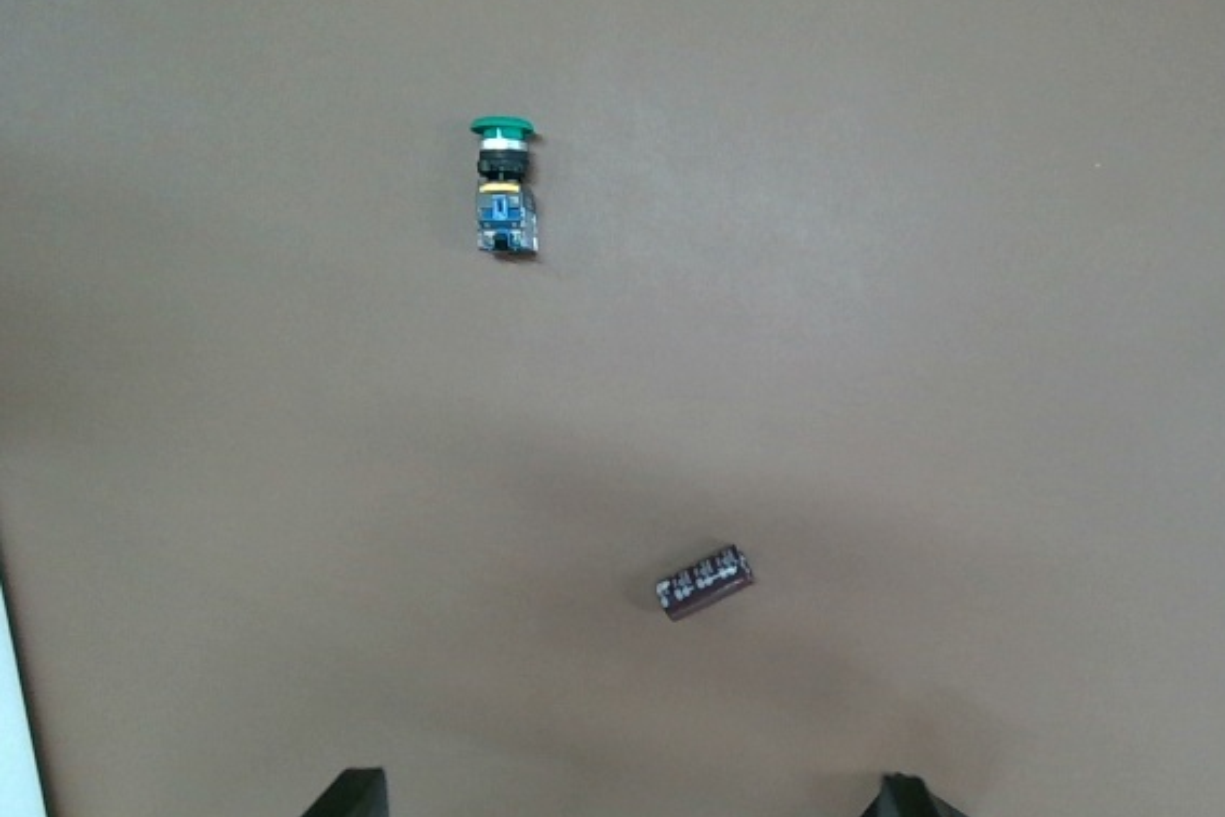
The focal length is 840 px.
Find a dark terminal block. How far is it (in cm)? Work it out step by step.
Location: (705, 580)
Endpoints: (660, 604), (746, 560)
Span in pixels = √((746 - 660)² + (604 - 560)²) = 97 px
Actual span ≈ 6.5 cm
Distance from the camera = focal length × actual span / span in pixels = 840 × 6.5 / 97 = 56.3 cm
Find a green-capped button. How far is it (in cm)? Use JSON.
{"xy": [504, 180], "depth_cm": 50.6}
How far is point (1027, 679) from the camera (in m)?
0.595
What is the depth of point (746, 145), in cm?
52.7
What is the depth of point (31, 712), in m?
0.613
